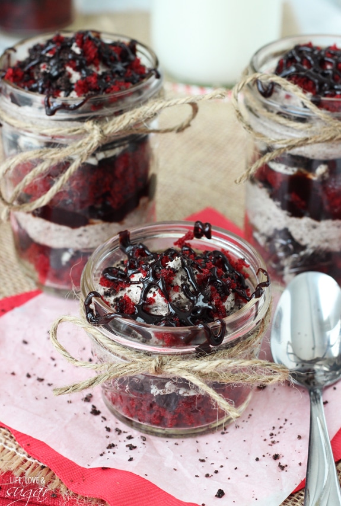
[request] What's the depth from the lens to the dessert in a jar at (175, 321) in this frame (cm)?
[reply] 40.2 centimetres
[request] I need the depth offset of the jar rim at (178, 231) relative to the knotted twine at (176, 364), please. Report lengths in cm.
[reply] 7.3 centimetres
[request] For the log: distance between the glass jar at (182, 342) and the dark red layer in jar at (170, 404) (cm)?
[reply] 3.5 centimetres
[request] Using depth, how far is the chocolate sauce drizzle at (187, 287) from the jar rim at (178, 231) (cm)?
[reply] 6.0 centimetres
